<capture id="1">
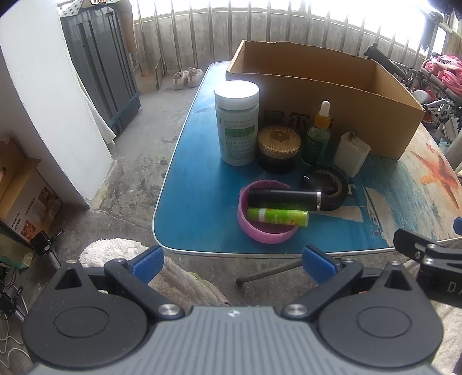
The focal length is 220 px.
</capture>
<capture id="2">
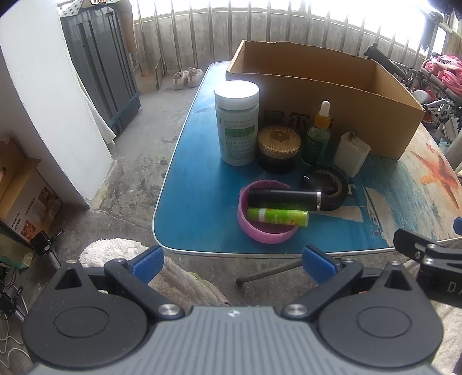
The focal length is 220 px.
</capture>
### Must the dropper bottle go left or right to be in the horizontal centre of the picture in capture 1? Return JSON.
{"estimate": "left"}

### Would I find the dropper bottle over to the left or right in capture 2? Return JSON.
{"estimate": "right"}

